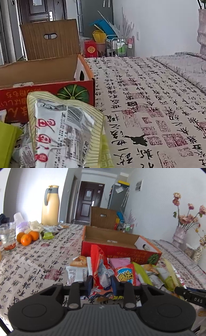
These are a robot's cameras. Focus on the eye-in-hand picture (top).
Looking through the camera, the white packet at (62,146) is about 0.1 m away.
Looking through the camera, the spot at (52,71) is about 0.5 m away.
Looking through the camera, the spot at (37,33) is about 1.3 m away.
